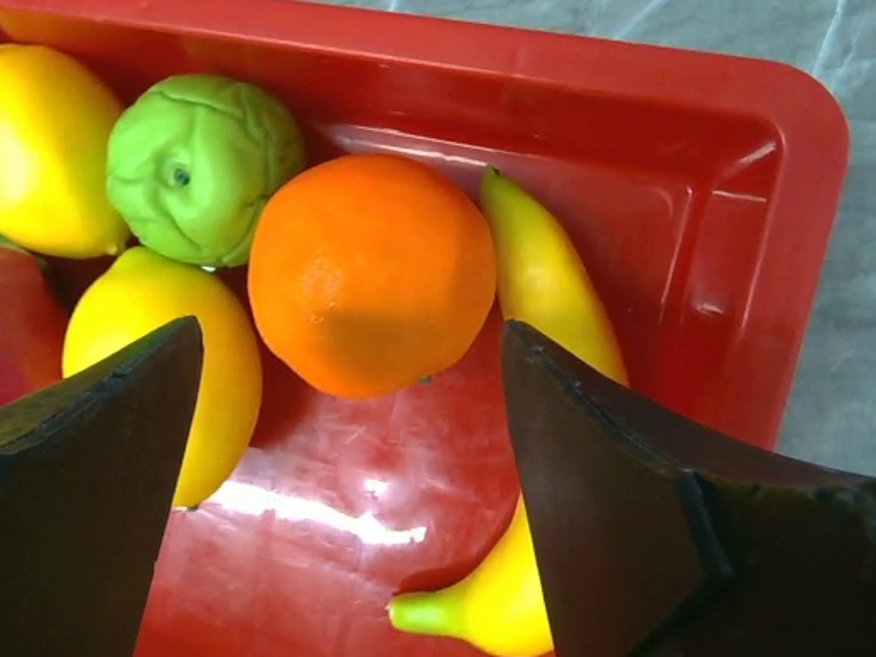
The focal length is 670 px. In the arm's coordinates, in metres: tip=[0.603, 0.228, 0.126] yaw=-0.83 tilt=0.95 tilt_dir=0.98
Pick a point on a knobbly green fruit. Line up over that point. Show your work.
Knobbly green fruit: at (206, 146)
Spot straight below the gripper: (387, 327)
Gap right in the image ≈ -0.060 m
Gap up in the image ≈ 0.053 m
Image right, in the arm's axes = (cos(yaw), sin(yaw)) = (cos(-0.83), sin(-0.83)) = (0.675, -0.738)
Image up, in the arm's axes = (-sin(yaw), cos(yaw)) = (0.738, 0.675)
Move = gap right × image right + gap up × image up = -0.060 × (0.675, -0.738) + 0.053 × (0.738, 0.675) = (-0.001, 0.080) m
Goal = tip + move = (0.603, 0.228) + (-0.001, 0.080) = (0.602, 0.308) m
Length of the move = √((-0.001)² + 0.080²) = 0.080 m
Lined up to begin with (within 0.02 m)? 0.080 ≥ 0.02, so no
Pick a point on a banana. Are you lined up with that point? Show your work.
Banana: at (495, 610)
Spot straight below the gripper: (387, 327)
Gap right in the image ≈ 0.021 m
Gap up in the image ≈ -0.092 m
Image right, in the arm's axes = (cos(yaw), sin(yaw)) = (cos(-0.83), sin(-0.83)) = (0.675, -0.738)
Image up, in the arm's axes = (-sin(yaw), cos(yaw)) = (0.738, 0.675)
Move = gap right × image right + gap up × image up = 0.021 × (0.675, -0.738) + (-0.092) × (0.738, 0.675) = (-0.054, -0.078) m
Goal = tip + move = (0.603, 0.228) + (-0.054, -0.078) = (0.549, 0.150) m
Length of the move = √((-0.054)² + (-0.078)²) = 0.095 m
Lined up (within 0.02 m)? 0.095 ≥ 0.02, so no
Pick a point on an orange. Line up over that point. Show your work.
Orange: at (370, 260)
Spot straight below the gripper: (387, 327)
Gap right in the image ≈ -0.004 m
Gap up in the image ≈ 0.018 m
Image right, in the arm's axes = (cos(yaw), sin(yaw)) = (cos(-0.83), sin(-0.83)) = (0.675, -0.738)
Image up, in the arm's axes = (-sin(yaw), cos(yaw)) = (0.738, 0.675)
Move = gap right × image right + gap up × image up = -0.004 × (0.675, -0.738) + 0.018 × (0.738, 0.675) = (0.011, 0.015) m
Goal = tip + move = (0.603, 0.228) + (0.011, 0.015) = (0.614, 0.243) m
Length of the move = √(0.011² + 0.015²) = 0.019 m
Lined up to begin with (within 0.02 m)? 0.019 < 0.02, so yes
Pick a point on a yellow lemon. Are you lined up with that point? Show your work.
Yellow lemon: at (29, 117)
Spot straight below the gripper: (387, 327)
Gap right in the image ≈ -0.133 m
Gap up in the image ≈ 0.068 m
Image right, in the arm's axes = (cos(yaw), sin(yaw)) = (cos(-0.83), sin(-0.83)) = (0.675, -0.738)
Image up, in the arm's axes = (-sin(yaw), cos(yaw)) = (0.738, 0.675)
Move = gap right × image right + gap up × image up = -0.133 × (0.675, -0.738) + 0.068 × (0.738, 0.675) = (-0.040, 0.144) m
Goal = tip + move = (0.603, 0.228) + (-0.040, 0.144) = (0.563, 0.372) m
Length of the move = √((-0.040)² + 0.144²) = 0.149 m
Lined up (within 0.02 m)? 0.149 ≥ 0.02, so no
